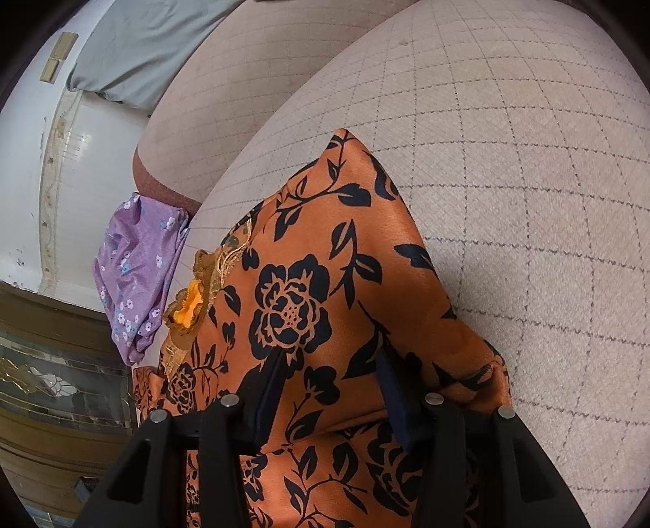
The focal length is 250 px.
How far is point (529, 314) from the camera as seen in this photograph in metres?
0.083

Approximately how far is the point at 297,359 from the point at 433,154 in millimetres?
152

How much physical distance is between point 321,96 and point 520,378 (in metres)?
0.328

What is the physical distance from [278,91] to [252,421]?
1.525 ft

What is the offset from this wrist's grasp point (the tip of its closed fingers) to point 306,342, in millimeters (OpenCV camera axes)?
(-13, -4, 8)

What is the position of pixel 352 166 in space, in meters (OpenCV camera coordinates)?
(0.015, -0.075, 0.147)

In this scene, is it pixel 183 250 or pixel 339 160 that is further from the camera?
pixel 183 250

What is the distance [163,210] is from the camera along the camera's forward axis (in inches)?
16.68

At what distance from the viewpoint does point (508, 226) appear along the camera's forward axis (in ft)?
0.319

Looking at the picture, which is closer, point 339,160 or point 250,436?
point 250,436

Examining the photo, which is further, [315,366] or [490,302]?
[315,366]

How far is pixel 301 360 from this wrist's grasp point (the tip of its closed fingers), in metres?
0.020

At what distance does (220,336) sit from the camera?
7.85 inches

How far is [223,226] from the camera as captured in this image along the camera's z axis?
303 mm

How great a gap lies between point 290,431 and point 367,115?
0.245 metres

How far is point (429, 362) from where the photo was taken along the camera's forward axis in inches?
3.59

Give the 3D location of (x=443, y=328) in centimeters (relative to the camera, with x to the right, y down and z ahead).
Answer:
(4.6, 1.8, 9.2)

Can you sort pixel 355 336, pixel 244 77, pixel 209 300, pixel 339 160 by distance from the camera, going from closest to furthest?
pixel 355 336
pixel 339 160
pixel 209 300
pixel 244 77

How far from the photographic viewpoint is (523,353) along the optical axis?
8.1cm

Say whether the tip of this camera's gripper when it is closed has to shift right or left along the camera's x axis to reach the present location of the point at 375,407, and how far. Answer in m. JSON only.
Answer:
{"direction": "right", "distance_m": 0.020}

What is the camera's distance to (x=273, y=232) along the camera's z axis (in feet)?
0.602

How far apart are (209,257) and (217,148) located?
26.0 centimetres

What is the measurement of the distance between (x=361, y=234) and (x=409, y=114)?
0.113 metres

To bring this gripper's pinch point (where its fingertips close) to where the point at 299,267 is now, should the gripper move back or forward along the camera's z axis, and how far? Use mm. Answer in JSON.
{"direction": "forward", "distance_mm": 29}

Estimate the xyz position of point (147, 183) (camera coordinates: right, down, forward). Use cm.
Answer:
(-39.2, -21.8, 40.5)

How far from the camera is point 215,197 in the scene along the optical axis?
14.93 inches

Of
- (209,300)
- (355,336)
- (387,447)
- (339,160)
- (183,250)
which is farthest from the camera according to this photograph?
(183,250)
